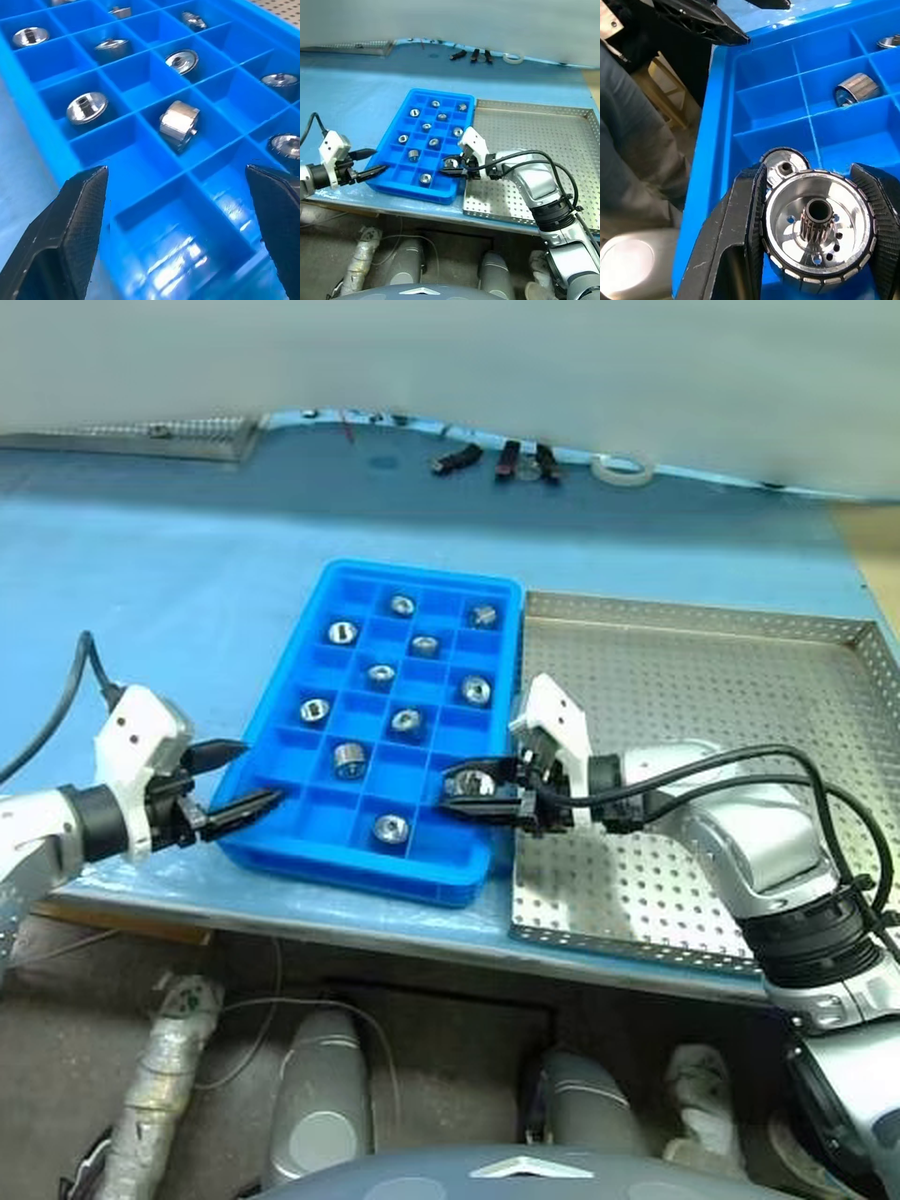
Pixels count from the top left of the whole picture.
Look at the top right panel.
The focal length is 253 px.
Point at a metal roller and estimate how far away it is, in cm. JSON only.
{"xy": [817, 233], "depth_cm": 7.3}
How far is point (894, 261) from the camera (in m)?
0.063
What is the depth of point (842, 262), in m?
0.069
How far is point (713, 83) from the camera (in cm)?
19.6
